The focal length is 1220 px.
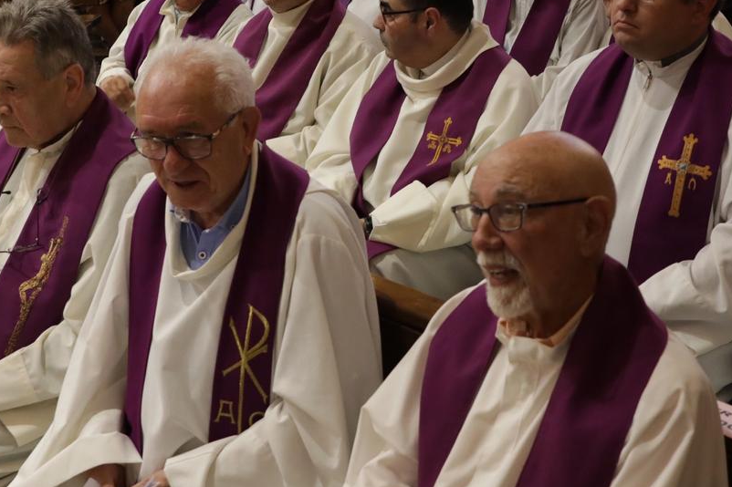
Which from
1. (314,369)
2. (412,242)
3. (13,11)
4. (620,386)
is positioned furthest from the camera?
(412,242)

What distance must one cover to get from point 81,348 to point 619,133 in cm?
171

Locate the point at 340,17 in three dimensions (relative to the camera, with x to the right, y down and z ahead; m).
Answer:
(-0.10, -0.92, 4.94)

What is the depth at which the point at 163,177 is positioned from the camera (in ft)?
8.77

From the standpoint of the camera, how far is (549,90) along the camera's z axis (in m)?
4.19

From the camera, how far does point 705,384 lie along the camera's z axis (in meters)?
2.07

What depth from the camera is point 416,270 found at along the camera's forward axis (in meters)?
4.03

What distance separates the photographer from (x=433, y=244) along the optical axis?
13.0ft

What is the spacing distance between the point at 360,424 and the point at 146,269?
0.73 m

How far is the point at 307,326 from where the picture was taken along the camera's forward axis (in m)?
2.64

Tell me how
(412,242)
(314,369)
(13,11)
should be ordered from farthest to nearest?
(412,242) → (13,11) → (314,369)

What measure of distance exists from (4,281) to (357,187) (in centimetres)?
147

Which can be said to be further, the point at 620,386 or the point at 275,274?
the point at 275,274

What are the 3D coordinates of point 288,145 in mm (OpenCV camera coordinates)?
(-305, -392, 4855)

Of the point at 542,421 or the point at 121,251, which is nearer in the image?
the point at 542,421

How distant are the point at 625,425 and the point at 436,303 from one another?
90cm

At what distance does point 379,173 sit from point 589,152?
7.37ft

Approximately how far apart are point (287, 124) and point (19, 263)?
5.77 ft

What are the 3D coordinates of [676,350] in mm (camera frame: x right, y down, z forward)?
(540, 186, 2101)

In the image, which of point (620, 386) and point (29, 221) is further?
point (29, 221)

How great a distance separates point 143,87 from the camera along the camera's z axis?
2651mm

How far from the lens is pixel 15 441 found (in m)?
3.19

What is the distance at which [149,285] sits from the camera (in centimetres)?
281
